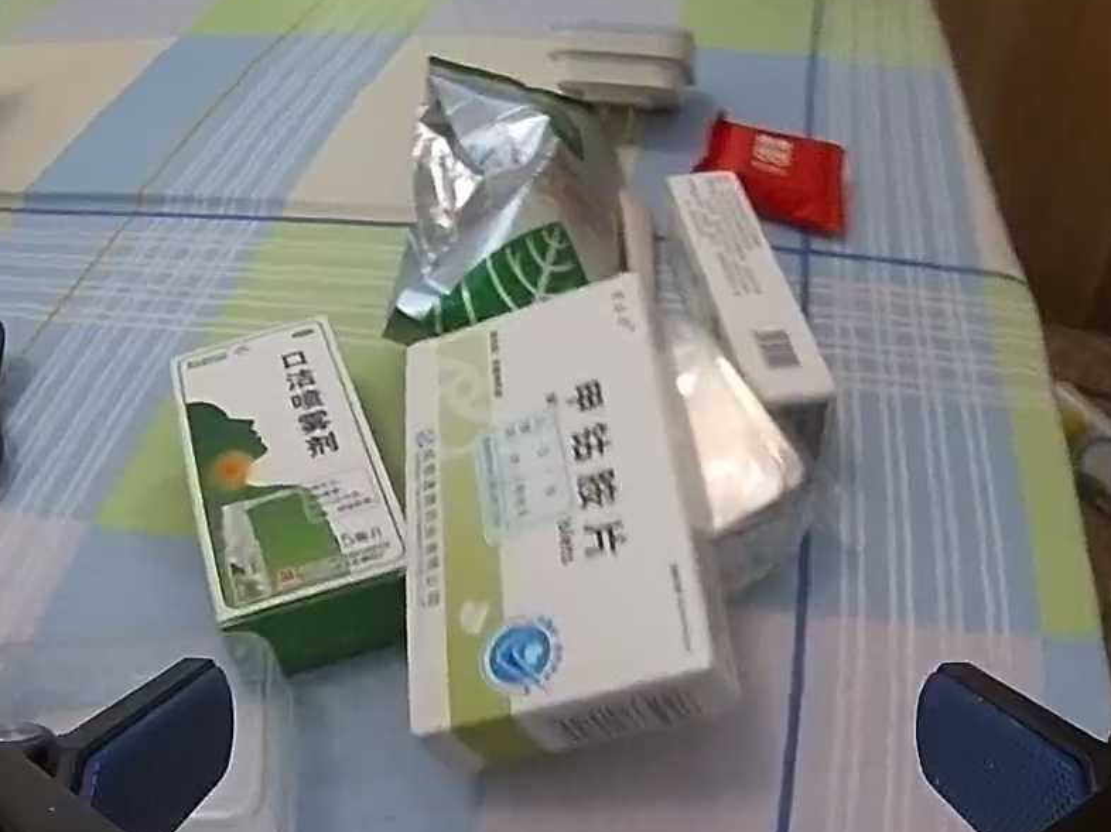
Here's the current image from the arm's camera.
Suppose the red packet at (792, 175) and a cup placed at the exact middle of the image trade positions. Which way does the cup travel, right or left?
right
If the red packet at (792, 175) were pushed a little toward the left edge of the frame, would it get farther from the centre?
no
